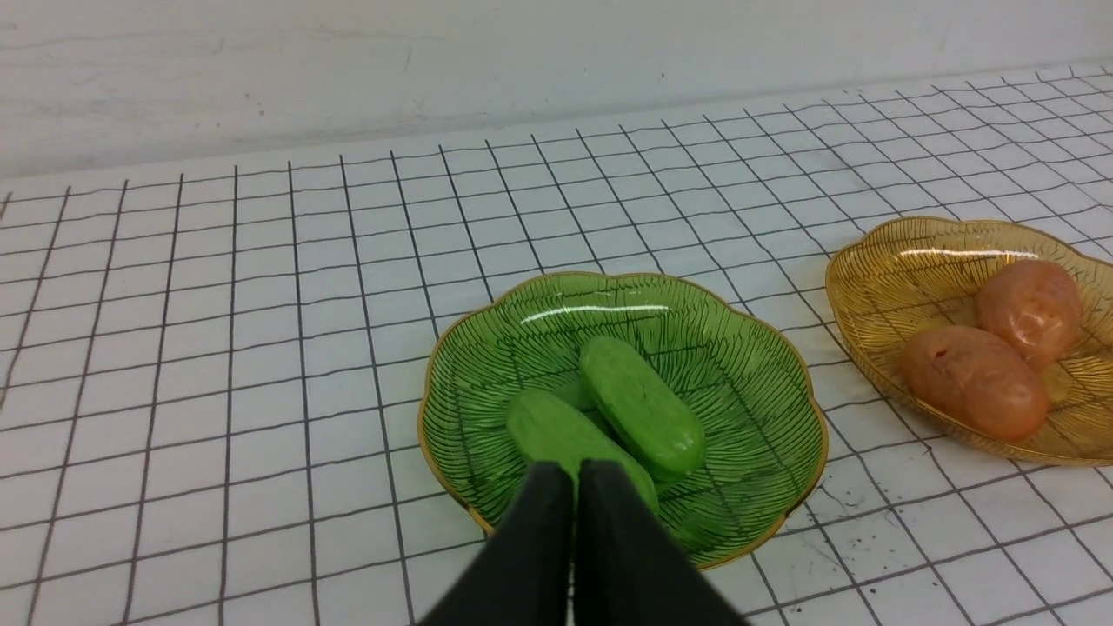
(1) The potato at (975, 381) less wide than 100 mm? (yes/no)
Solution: Yes
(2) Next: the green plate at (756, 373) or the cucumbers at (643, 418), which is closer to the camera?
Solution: The cucumbers
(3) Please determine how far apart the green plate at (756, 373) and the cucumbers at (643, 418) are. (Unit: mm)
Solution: 112 mm
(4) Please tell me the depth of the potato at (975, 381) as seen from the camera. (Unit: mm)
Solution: 479 mm
